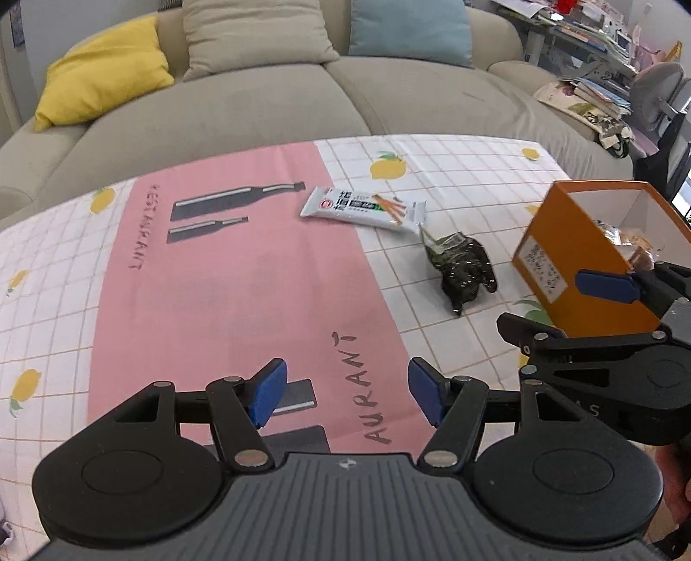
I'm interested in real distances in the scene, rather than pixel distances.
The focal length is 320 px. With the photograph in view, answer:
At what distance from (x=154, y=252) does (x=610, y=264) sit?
0.45 meters

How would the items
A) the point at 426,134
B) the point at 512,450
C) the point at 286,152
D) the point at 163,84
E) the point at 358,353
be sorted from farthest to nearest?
the point at 163,84, the point at 426,134, the point at 286,152, the point at 358,353, the point at 512,450

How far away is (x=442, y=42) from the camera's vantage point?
2.689 ft

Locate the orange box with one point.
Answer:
(569, 274)

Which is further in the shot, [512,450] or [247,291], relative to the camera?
[247,291]

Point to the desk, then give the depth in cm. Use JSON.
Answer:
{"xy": [242, 302], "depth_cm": 28.2}

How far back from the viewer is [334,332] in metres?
0.27

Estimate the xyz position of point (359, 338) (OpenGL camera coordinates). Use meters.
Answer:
(0.010, -0.041, -0.269)

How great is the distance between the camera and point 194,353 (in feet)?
0.81

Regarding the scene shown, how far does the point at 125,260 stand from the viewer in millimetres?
304

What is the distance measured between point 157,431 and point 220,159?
0.46m

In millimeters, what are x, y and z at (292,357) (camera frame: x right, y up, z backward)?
(-45, -55, -254)

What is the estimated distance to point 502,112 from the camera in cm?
63.0

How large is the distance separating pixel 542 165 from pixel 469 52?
69.5 centimetres

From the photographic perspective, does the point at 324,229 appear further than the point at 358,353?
Yes

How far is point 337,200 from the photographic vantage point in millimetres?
362

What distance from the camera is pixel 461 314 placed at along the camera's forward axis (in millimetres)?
289

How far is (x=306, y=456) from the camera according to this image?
0.06 metres

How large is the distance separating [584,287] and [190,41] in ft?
3.49
